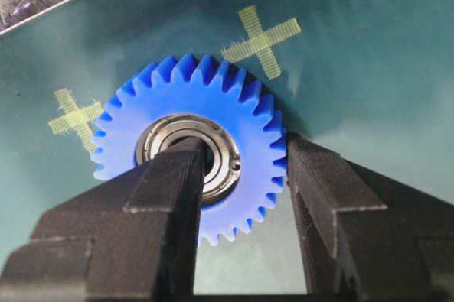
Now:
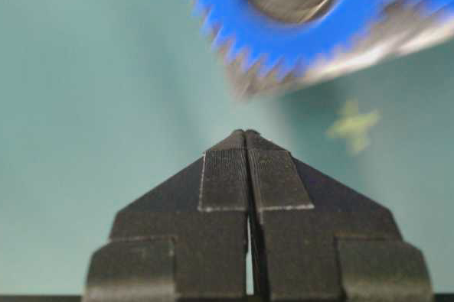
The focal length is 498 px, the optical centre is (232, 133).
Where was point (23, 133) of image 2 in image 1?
out of view
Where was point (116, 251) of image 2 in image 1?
on the gripper
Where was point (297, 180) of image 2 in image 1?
on the gripper
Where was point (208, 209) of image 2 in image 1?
on the gripper
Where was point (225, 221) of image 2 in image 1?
on the gripper
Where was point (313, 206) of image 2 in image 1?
on the gripper
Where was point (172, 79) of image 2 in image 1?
out of view
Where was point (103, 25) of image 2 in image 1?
out of view
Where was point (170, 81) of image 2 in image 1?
out of view
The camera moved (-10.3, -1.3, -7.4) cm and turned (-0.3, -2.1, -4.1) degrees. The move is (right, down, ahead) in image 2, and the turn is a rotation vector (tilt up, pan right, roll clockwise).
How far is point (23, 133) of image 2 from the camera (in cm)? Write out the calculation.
In image 1: out of view, so can't triangulate
Depth by eye ≈ 27.9 cm
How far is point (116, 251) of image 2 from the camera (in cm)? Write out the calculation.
In image 1: it moves with the camera, so can't triangulate
Depth by eye ≈ 8.1 cm
